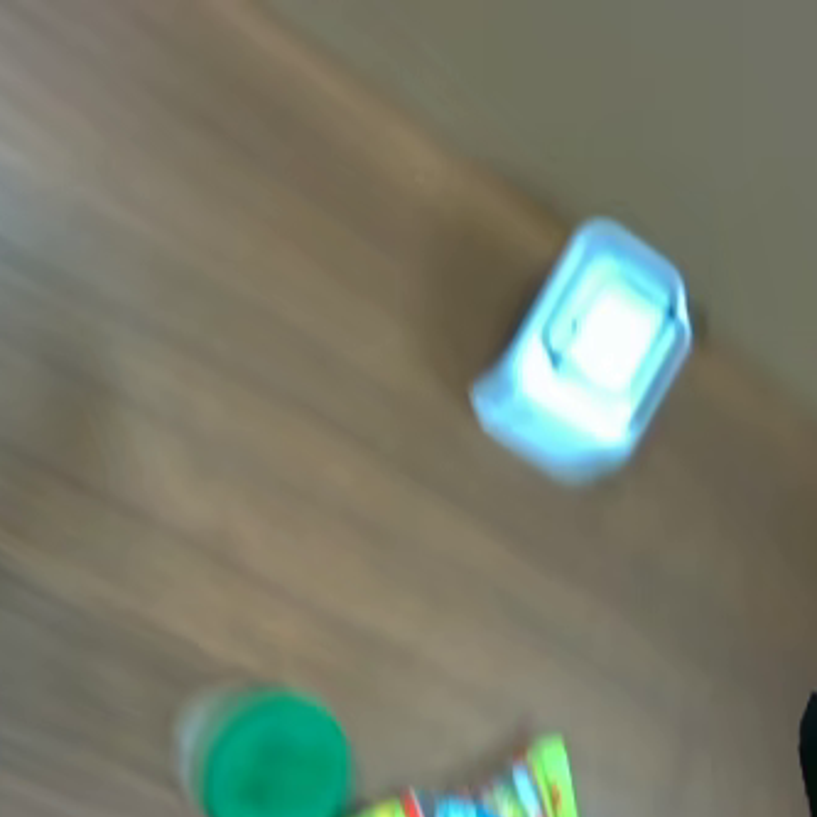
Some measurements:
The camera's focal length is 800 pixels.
Suppose two copies of the green-lidded can at <261, 739> slid sideways at the same speed in opposite directions. Which way, left or right, is the one that exits the photo last going? Return JSON.
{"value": "right"}
If I push the green-lidded can at <261, 739> from its right side, will it move toward the centre or away from the centre of the photo? Return JSON.
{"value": "away from the centre"}
